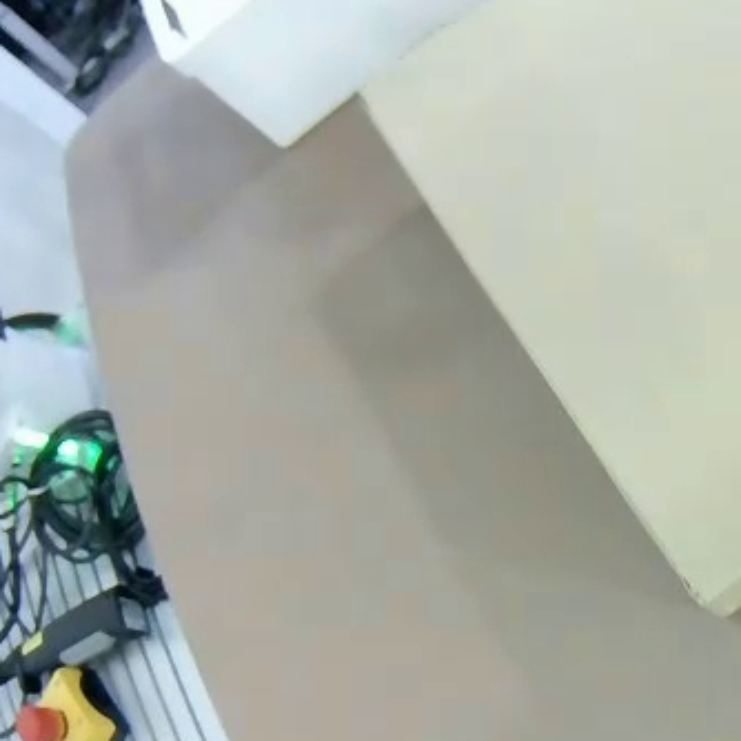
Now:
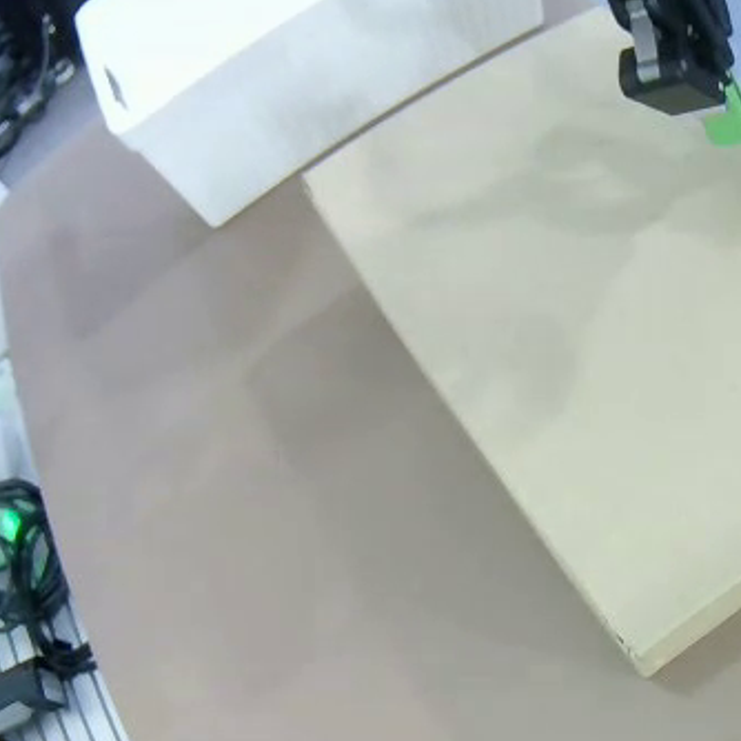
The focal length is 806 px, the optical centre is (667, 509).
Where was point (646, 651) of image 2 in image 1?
[715, 596]
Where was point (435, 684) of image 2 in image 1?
[506, 618]
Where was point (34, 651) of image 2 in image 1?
[117, 579]
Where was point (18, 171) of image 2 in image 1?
[98, 103]
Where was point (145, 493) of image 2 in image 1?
[215, 422]
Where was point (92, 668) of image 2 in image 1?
[173, 595]
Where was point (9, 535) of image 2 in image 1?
[90, 465]
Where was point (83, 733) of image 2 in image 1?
[165, 660]
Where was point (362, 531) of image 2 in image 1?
[433, 457]
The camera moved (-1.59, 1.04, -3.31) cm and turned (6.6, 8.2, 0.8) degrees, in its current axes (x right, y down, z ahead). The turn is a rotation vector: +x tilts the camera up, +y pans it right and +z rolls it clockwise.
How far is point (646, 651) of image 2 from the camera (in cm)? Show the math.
Match in image 1: (715, 596)
Lens distortion: small
With the camera's turn undone = (715, 596) rotated by (-6.6, -8.2, -0.8) degrees = (601, 692)
Disparity in x = 601 − 646 = -45 px
Pixels from centre = 601 − 667 = -66 px
Depth = (focal length × move right − pixels from centre × move ahead) / disparity = (806 × (-1.59) − (-66) × (-3.31)) / (-45) = (-1281.54 − 218.46) / (-45) = -1500 / (-45) = 33.3 cm
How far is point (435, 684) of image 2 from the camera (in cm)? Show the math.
Match in image 1: (506, 618)
Lens distortion: too large to triangulate
Depth by eye ≈ 45.0 cm
